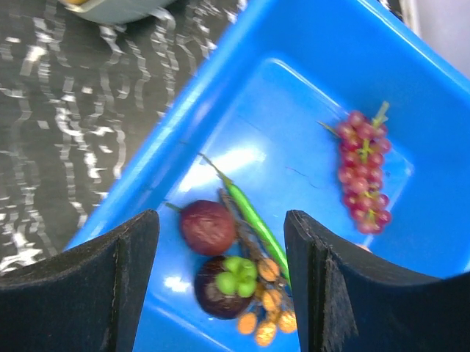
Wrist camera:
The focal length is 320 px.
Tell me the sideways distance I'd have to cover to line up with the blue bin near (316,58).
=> I'd say 100 mm right.
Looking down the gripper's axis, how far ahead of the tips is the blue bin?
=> Close to 245 mm.
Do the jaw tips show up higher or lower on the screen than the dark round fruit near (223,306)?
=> The jaw tips are higher in the 2D image.
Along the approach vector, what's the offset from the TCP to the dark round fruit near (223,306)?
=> 21 mm more.
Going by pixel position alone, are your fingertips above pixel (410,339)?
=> Yes.
